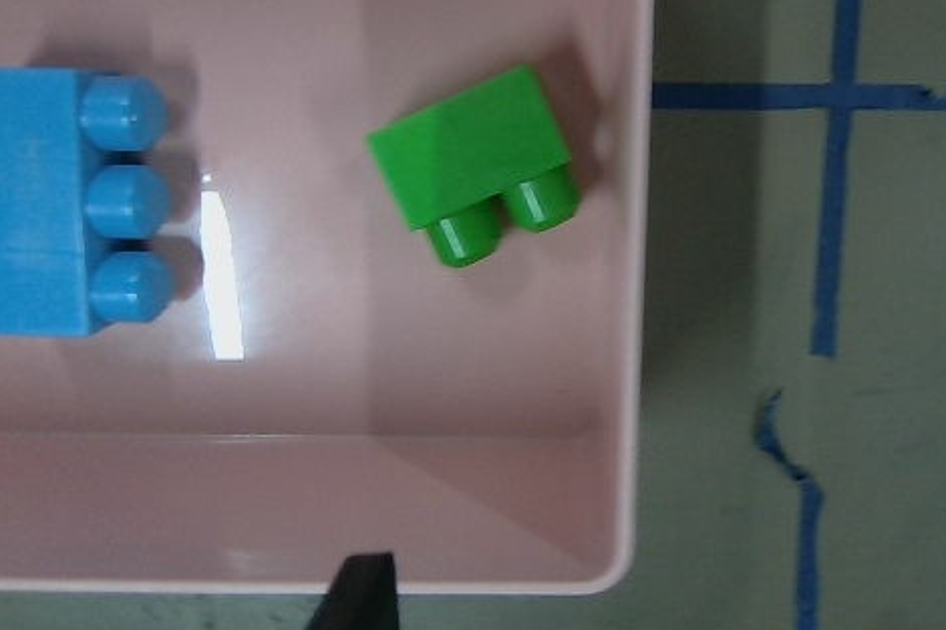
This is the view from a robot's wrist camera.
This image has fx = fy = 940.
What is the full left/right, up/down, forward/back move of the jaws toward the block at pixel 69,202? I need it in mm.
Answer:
Move the gripper 200 mm left, 50 mm up and 171 mm forward.
